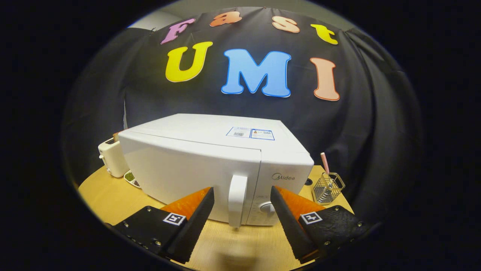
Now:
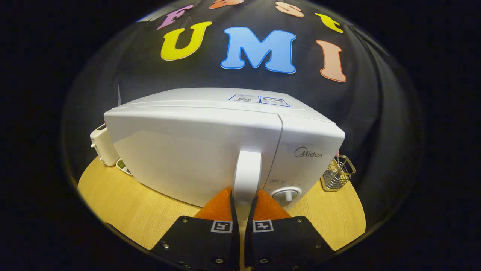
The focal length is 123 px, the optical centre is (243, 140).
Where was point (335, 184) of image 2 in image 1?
[326, 199]
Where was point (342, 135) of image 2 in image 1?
[311, 163]
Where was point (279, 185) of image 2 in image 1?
[264, 200]
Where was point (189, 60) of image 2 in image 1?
[193, 82]
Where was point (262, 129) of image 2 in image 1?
[246, 161]
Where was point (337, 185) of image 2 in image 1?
[328, 199]
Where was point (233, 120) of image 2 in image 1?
[227, 155]
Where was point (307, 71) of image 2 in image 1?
[301, 93]
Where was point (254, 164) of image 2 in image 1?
[242, 184]
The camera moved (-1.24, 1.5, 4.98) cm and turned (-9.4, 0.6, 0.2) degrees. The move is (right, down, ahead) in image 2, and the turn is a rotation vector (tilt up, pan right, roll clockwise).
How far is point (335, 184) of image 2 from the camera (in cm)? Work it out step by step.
Match in image 1: (326, 199)
Lens distortion: too large to triangulate
Depth ≈ 26.4 cm
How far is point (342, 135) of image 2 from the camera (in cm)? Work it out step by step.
Match in image 1: (311, 163)
Lens distortion: too large to triangulate
Depth ≈ 9.4 cm
